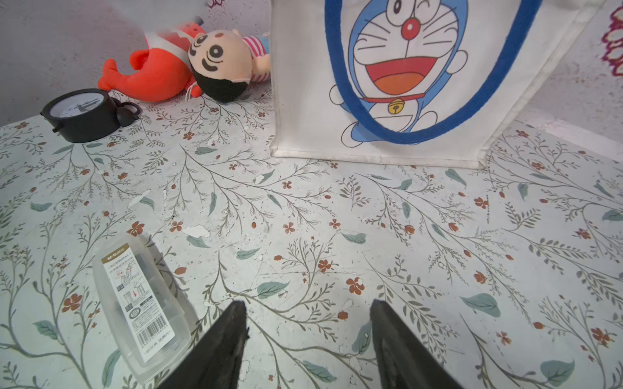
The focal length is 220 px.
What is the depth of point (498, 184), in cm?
30.3
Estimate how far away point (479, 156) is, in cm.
31.9
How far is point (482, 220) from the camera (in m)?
0.266
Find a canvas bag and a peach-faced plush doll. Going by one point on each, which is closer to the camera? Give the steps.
Canvas bag: pixel (433, 69), depth ≈ 24.5 cm
Peach-faced plush doll: pixel (230, 60), depth ≈ 36.1 cm
Depths: 24.5 < 36.1
Closer to the camera: canvas bag
